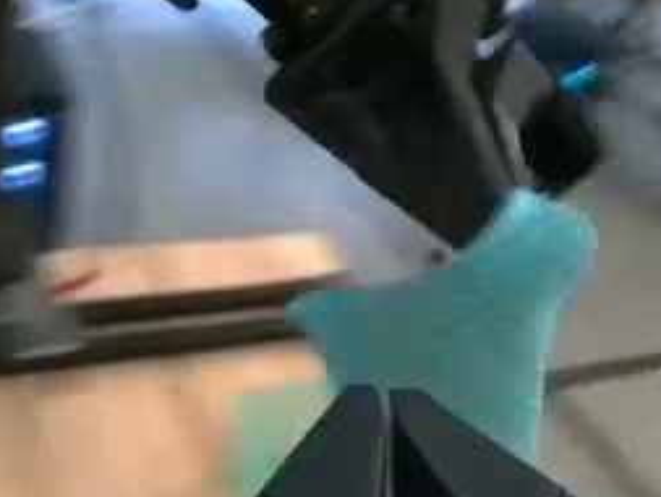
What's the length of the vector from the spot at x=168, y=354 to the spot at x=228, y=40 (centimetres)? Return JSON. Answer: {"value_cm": 373.6}
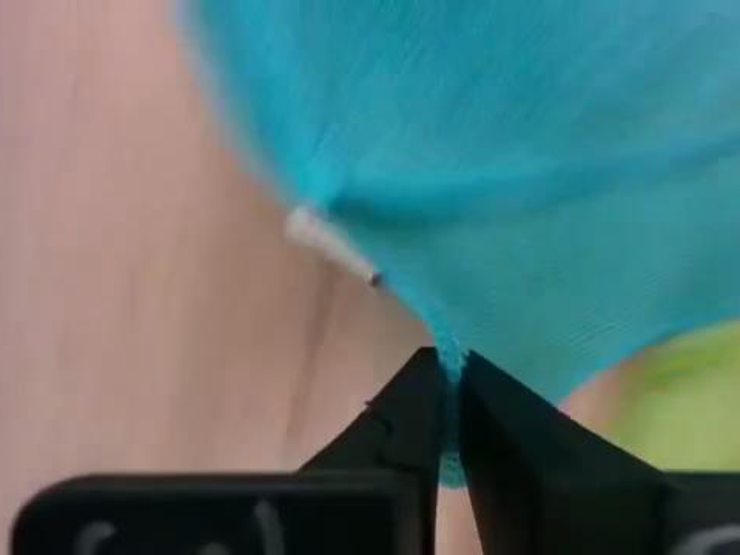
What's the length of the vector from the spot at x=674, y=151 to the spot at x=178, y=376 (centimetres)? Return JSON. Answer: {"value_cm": 15.6}
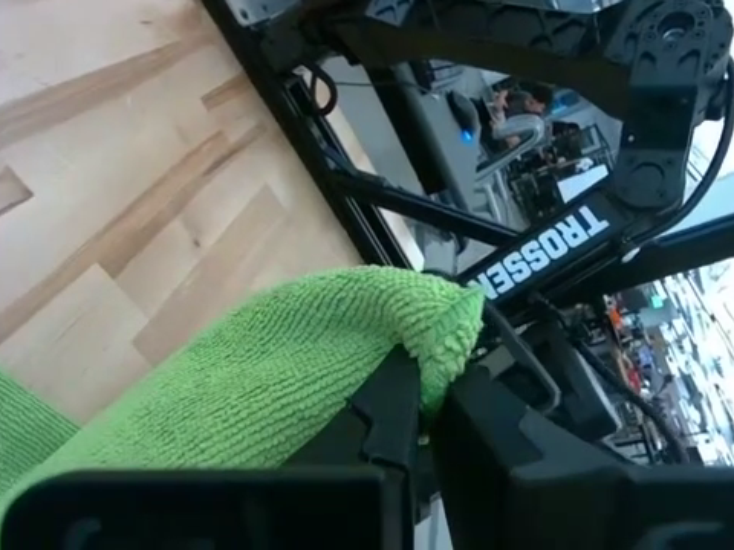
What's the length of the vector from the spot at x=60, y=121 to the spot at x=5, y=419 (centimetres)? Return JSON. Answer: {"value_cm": 16.4}
